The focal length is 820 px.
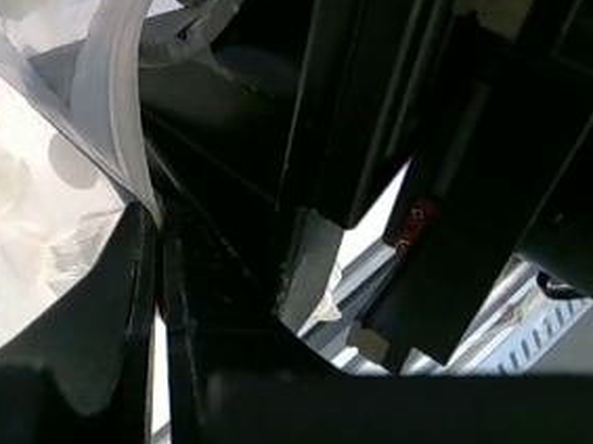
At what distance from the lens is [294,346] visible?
0.09 m

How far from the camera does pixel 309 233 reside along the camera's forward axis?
0.13 meters

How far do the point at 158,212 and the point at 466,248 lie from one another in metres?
0.05

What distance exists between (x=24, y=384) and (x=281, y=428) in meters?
0.01

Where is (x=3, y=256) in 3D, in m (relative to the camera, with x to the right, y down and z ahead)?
(-0.117, 0.014, 0.319)

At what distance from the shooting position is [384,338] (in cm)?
13.7

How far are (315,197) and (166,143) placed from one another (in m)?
0.03

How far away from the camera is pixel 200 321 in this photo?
0.09 m

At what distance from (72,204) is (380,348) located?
0.710 ft

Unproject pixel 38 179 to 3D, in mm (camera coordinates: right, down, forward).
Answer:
(-102, -16, 314)

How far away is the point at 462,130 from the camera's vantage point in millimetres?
117

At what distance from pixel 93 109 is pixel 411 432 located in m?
0.12

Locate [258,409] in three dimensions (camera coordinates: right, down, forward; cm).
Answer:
(-0.2, 0.8, 3.6)

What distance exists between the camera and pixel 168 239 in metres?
0.13

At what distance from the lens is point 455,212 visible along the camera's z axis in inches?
4.61

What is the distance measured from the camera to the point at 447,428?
36mm

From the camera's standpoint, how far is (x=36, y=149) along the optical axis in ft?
1.01

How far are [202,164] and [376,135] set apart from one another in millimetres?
39
